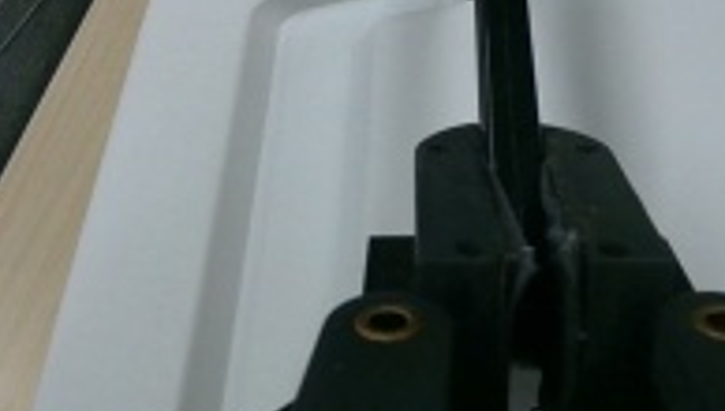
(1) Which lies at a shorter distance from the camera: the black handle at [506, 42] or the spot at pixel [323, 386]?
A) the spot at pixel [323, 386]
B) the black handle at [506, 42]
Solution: A)
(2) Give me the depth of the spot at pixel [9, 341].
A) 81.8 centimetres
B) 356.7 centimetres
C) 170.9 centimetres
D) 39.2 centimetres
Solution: D)
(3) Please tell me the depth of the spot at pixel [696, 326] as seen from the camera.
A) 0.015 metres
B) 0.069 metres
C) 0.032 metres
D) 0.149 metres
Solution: B)
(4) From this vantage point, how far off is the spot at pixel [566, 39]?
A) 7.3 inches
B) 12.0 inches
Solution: A)
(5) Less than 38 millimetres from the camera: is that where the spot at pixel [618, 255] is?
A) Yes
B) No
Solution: B)
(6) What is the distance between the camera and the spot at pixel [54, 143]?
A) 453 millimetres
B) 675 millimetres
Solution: A)
